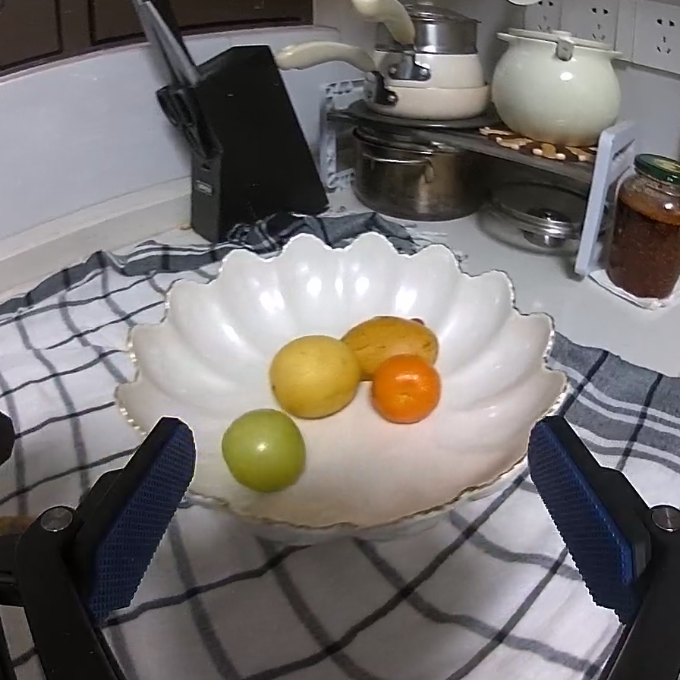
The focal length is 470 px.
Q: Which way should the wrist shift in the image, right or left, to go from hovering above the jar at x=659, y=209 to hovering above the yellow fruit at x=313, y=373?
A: left
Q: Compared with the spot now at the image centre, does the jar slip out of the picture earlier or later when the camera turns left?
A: earlier
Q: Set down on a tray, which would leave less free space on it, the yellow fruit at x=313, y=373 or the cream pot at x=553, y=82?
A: the cream pot
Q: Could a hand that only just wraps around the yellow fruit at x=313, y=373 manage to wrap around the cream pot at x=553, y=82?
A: no
